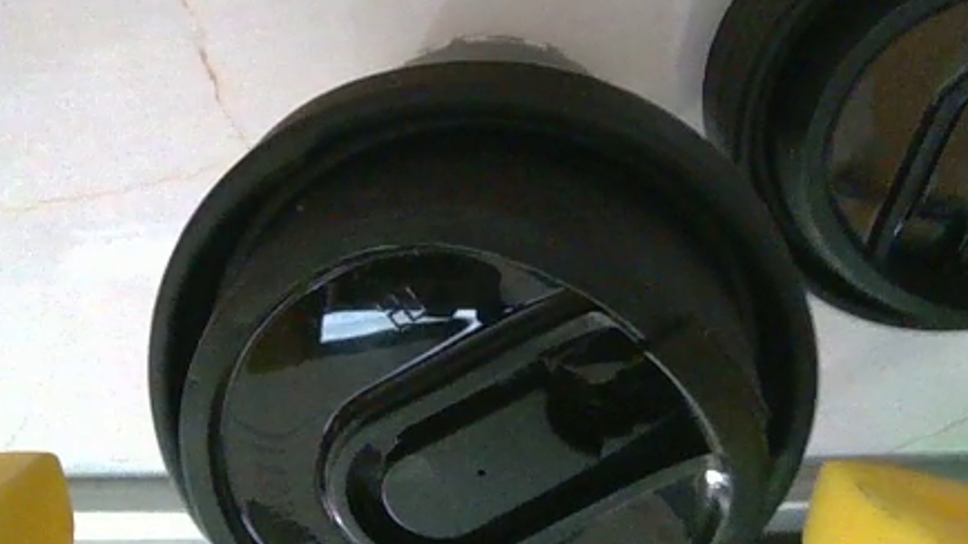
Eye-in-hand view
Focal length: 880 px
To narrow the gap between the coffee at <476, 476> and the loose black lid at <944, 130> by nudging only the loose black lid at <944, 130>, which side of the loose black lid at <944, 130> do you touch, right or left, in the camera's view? right
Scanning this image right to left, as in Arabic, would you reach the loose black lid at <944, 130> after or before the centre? before
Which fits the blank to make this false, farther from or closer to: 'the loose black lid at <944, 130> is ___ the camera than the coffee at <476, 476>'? closer to
